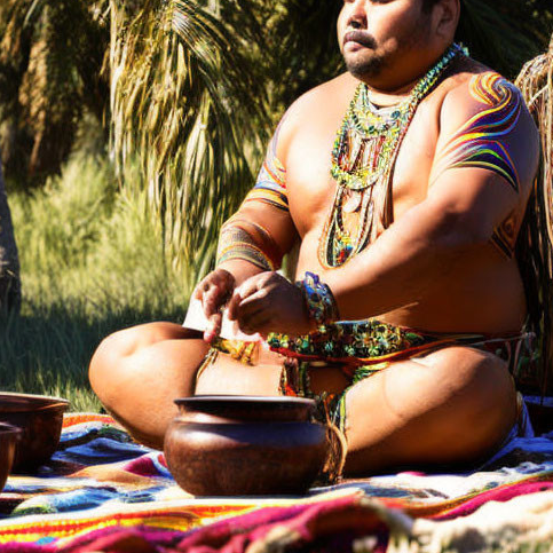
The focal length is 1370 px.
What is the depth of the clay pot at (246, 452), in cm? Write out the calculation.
Opposite edges: (163, 446), (329, 446)
Real span ≈ 34.2 cm
Span in pixels = 329 − 163 = 166 px
Depth = focal length × real span ÷ span in pixels = 1370 × 34.2 ÷ 166 = 282.3 cm
